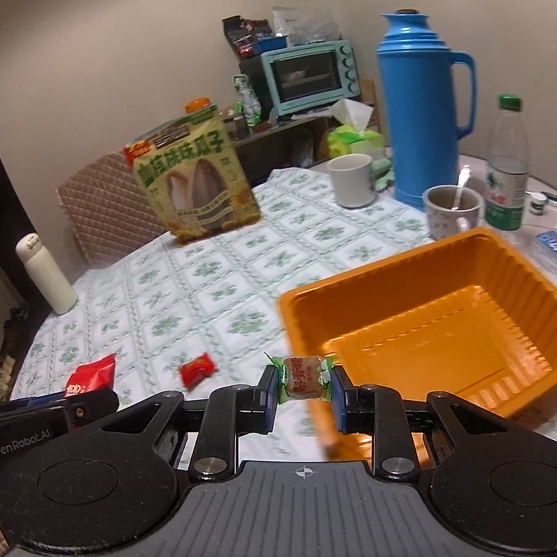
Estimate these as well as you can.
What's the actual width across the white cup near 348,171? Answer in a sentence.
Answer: It measures about 0.074 metres.
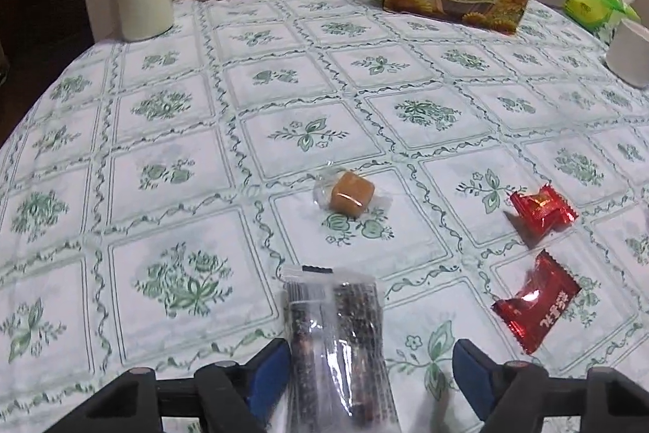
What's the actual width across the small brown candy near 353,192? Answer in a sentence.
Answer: It measures about 0.022 metres.
